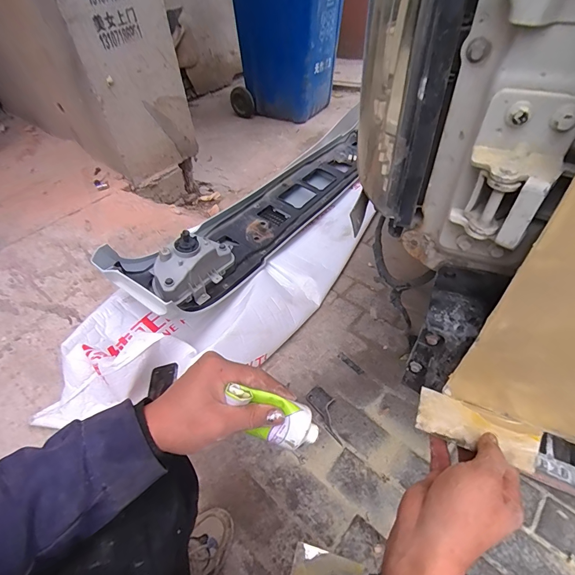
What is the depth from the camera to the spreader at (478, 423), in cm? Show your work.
Edge pixels: (418, 404), (538, 454)
True size parallel to the image plane ≈ 14.7 cm
Apparent size = √((538 − 418)² + (454 − 404)²) = 130 px
Focal length ≈ 350 px
Distance from the camera = focal length × true size / apparent size = 350 × 14.7 / 130 = 39.6 cm
